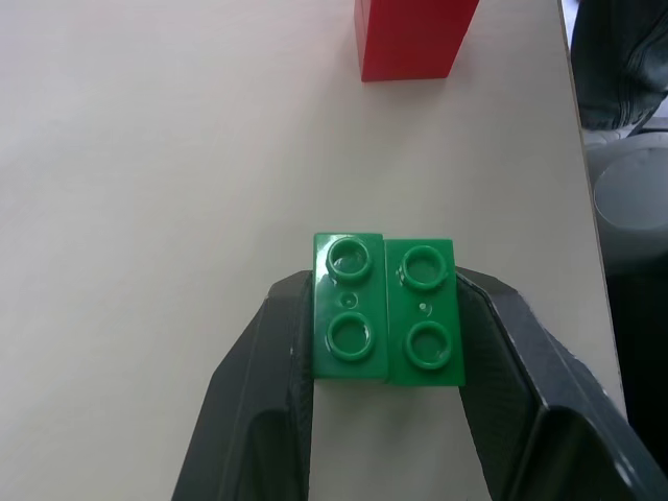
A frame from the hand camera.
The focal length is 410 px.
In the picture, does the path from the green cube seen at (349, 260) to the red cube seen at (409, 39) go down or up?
Up.
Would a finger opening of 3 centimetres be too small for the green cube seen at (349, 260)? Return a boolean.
False
